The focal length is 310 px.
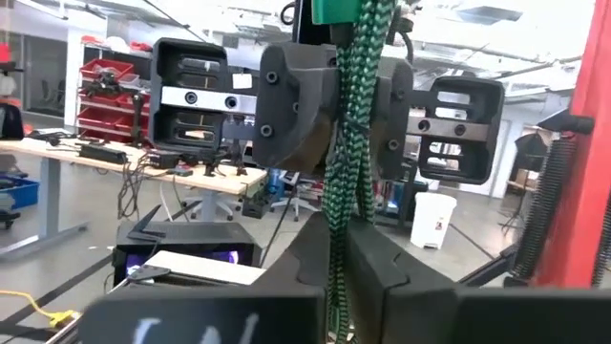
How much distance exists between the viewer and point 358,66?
89 mm

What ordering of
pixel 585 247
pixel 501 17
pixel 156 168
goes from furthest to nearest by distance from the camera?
pixel 501 17 > pixel 156 168 > pixel 585 247

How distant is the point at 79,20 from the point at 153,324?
19.954 feet

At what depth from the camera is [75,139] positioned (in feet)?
7.236

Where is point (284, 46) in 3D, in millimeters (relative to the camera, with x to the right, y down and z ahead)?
(-11, -59, 142)

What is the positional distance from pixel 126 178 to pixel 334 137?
2.079 m

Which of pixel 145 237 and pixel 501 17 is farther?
pixel 501 17

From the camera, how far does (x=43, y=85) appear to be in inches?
172.93

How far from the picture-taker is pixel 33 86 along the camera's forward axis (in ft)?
14.291

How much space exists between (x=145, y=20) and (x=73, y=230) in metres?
3.650

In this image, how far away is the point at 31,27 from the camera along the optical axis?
430.5cm

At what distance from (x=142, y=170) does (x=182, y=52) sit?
1879 mm

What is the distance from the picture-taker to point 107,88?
8.001 feet

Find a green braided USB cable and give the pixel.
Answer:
(348,143)

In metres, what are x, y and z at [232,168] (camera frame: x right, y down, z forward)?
(-0.546, -0.044, 2.233)

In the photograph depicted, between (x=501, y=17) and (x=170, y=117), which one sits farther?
(x=501, y=17)

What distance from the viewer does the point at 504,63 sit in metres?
4.300

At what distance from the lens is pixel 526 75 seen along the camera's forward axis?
14.013 ft
